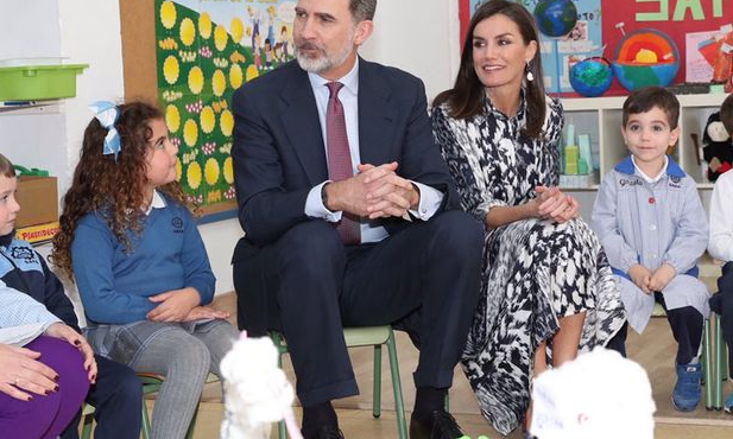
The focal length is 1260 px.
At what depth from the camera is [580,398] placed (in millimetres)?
1197

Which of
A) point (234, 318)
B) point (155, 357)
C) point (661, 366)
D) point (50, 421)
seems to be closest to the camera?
point (50, 421)

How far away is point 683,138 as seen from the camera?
5.74 metres

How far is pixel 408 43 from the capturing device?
6.57 meters

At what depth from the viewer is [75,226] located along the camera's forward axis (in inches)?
115

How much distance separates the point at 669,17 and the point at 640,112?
2582mm

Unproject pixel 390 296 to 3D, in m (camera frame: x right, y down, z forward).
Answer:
(0.06, 0.18, 3.00)

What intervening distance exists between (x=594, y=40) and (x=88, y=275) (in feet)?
12.5

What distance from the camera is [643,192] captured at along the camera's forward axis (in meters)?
3.53

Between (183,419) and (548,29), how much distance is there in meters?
3.92

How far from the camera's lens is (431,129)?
3.22 metres

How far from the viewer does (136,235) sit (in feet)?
9.68

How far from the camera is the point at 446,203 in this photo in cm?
312

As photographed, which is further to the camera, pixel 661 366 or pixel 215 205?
pixel 215 205

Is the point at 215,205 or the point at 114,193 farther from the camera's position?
the point at 215,205

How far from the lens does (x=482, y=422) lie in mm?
3375

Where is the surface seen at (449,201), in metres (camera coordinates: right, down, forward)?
(0.21, -0.05, 3.13)

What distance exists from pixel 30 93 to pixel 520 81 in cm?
149

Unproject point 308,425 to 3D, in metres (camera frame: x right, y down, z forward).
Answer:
(-0.13, 0.47, 2.87)

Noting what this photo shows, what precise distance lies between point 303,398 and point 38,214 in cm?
131

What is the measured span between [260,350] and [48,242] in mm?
2700

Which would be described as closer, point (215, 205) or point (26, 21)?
point (26, 21)

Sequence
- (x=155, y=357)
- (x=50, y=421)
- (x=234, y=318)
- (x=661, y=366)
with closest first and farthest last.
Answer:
1. (x=50, y=421)
2. (x=155, y=357)
3. (x=661, y=366)
4. (x=234, y=318)
